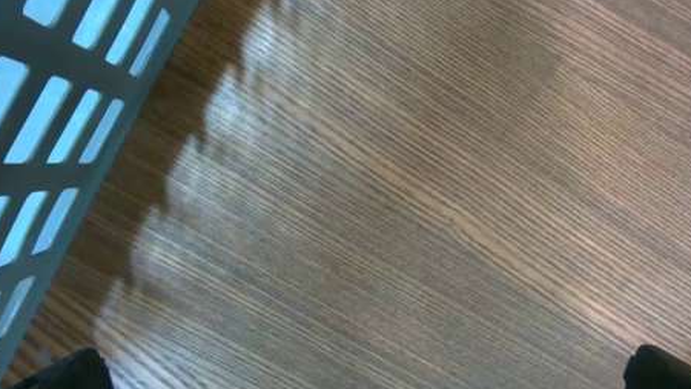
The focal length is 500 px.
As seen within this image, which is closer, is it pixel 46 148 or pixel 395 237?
pixel 46 148

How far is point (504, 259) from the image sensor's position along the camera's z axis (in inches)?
9.34

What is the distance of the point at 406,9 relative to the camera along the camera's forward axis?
0.240 meters

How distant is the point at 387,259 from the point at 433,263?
2.2cm

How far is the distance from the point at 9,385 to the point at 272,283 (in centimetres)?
13.6

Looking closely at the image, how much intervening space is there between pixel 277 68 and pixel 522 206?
0.136 metres

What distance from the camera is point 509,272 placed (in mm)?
237

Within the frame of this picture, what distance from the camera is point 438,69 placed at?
239mm

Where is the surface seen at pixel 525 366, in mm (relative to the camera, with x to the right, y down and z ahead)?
(88, 84, 236)

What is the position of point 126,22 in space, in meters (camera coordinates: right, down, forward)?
(-0.081, -0.064, 0.190)

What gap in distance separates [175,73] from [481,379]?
209 mm

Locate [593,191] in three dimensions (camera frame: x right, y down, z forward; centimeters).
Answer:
(12.1, -0.1, 23.6)

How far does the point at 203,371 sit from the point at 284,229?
0.258ft

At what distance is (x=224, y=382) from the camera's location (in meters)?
0.242

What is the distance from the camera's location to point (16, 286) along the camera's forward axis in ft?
0.700

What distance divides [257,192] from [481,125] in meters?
0.113

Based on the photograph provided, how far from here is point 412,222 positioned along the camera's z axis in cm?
23.9

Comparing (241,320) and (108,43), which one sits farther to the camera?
(241,320)

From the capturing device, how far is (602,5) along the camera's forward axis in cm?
23.6

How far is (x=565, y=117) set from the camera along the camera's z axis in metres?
0.237

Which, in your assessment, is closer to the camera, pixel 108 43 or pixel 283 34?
pixel 108 43
